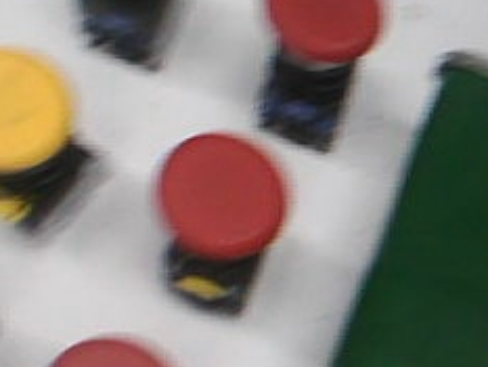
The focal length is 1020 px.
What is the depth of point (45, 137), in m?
0.29
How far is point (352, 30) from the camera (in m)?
0.31
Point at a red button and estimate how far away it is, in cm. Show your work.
Position in the image: (323, 3)
Edges: (269, 7), (380, 7)
Span in the image = 380 − 269 = 111 px
Real span ≈ 3.4 cm
Depth = focal length × real span / span in the image = 1020 × 3.4 / 111 = 31.2 cm
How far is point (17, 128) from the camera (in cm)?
28.8
